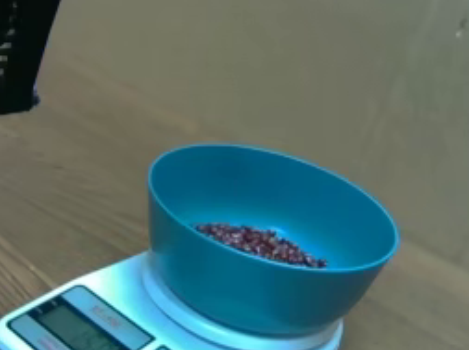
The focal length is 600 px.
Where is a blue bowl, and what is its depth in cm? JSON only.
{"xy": [217, 184], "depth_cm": 45.9}
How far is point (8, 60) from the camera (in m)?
0.210
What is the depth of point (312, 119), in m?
0.718
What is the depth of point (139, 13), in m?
0.842
